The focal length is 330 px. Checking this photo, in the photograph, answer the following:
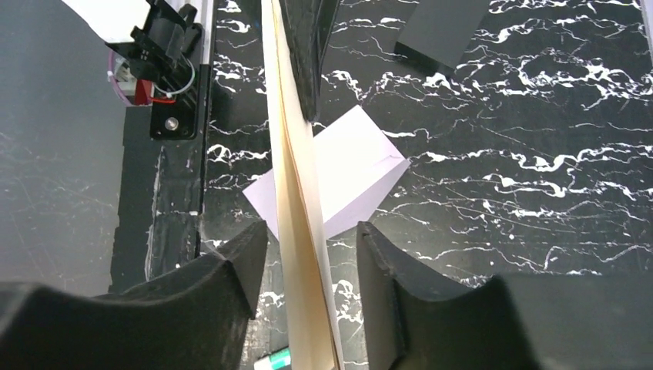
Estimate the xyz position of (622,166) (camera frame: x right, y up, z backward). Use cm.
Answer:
(44.3, 3.3, -49.5)

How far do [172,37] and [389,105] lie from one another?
1.025 feet

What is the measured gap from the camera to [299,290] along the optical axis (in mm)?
127

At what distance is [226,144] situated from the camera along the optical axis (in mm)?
506

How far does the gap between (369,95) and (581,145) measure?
0.330 metres

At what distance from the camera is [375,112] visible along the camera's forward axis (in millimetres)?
513

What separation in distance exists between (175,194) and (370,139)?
30.2 centimetres

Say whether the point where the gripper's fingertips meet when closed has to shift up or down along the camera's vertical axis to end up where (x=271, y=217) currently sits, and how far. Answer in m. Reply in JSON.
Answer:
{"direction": "down", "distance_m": 0.025}

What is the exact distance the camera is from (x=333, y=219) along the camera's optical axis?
0.481 meters

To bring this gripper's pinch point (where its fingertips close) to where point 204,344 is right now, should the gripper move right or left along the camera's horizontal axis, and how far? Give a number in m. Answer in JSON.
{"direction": "left", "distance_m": 0.019}

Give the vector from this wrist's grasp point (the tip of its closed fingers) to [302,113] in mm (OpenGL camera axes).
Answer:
(-3, 51, -1)

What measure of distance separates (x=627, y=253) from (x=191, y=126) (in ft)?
2.172

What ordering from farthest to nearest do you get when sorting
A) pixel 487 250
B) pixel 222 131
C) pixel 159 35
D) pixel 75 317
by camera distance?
1. pixel 222 131
2. pixel 487 250
3. pixel 159 35
4. pixel 75 317

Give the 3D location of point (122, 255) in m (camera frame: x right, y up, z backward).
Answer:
(-0.292, -0.096, -0.474)

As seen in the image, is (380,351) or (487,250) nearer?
(380,351)

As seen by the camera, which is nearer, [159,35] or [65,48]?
[159,35]

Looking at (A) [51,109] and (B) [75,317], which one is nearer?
(B) [75,317]

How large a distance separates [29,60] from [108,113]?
17.1cm

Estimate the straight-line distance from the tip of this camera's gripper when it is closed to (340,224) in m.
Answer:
0.333

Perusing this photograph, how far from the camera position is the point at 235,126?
512mm

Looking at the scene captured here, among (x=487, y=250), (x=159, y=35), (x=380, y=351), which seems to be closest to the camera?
(x=380, y=351)

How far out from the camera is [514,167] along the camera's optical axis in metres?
0.495

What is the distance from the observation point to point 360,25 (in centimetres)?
54.4

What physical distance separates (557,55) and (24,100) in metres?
0.855

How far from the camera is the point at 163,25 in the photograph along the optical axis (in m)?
0.401

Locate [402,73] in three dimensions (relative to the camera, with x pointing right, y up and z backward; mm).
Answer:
(119, 181, -526)

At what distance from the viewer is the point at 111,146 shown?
507mm
